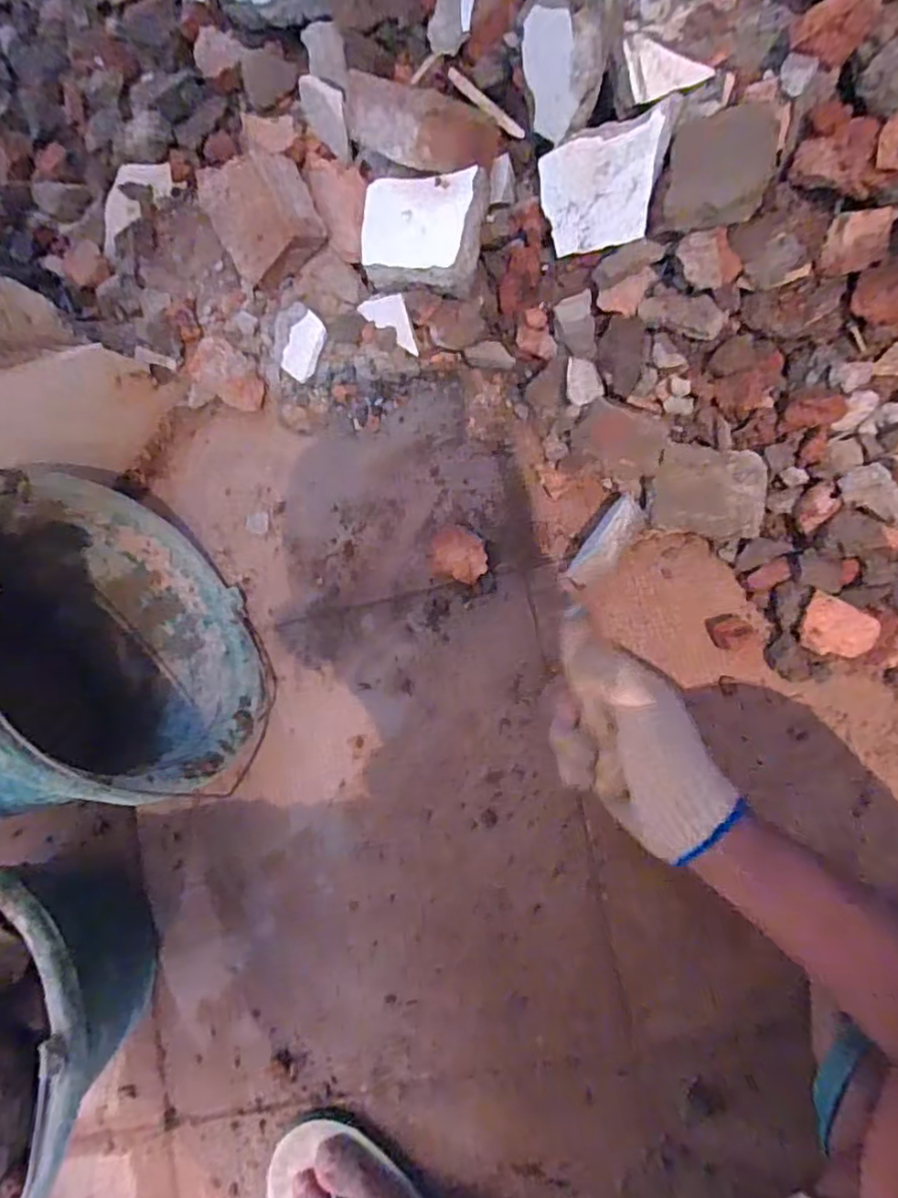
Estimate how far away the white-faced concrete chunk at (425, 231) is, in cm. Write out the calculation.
Edge pixels: (457, 171), (457, 297)
True size ≈ 10.4 cm
Size in the image = 297 - 171 = 126 px
Focal length ≈ 630 px
Distance = focal length × true size / size in the image = 630 × 10.4 / 126 = 52.0 cm
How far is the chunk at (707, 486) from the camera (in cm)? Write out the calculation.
Edge pixels: (648, 492), (767, 492)
True size ≈ 10.0 cm
Size in the image = 767 - 648 = 119 px
Distance = focal length × true size / size in the image = 630 × 10.0 / 119 = 52.9 cm
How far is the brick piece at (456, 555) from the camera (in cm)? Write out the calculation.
Edge pixels: (459, 525), (459, 584)
True size ≈ 5.3 cm
Size in the image = 584 - 525 = 59 px
Distance = focal length × true size / size in the image = 630 × 5.3 / 59 = 56.6 cm
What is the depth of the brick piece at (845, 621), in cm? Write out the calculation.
Edge pixels: (803, 614), (874, 647)
True size ≈ 6.3 cm
Size in the image = √((874 - 803)² + (647 - 614)²) = 78 px
Distance = focal length × true size / size in the image = 630 × 6.3 / 78 = 50.9 cm
